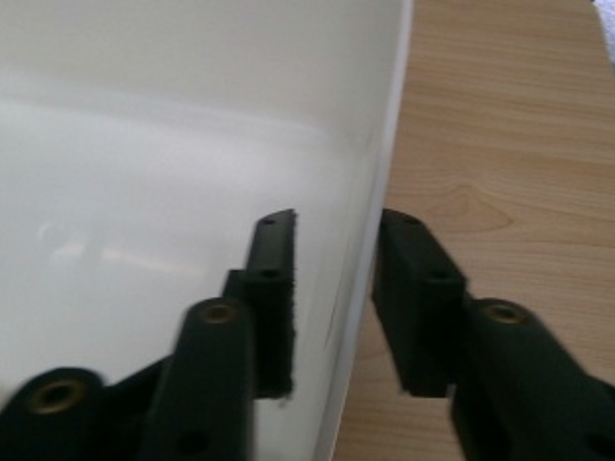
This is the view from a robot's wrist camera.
- Estimate the camera's range to the point at (300, 111). A rough figure will do.
- 22cm
- Now find how far the point at (245, 62) is from the point at (300, 111). A rough figure will do.
- 4cm
- Is the point at (245, 62) at less than 46cm from the camera?
- Yes
- Estimate the distance between the camera and the point at (464, 253). A rough figure will do.
- 19cm
- From where this photo was taken, how far away is the point at (489, 211)? A rough figure will do.
- 20cm
- The point at (531, 288) vs the point at (172, 93): is the first one nearer the camera?
- Yes
- The point at (0, 235) is how far from the camera? A rough figure will do.
- 19cm
- How far is the point at (464, 253) from the point at (531, 288)? A rough figure will do.
- 3cm
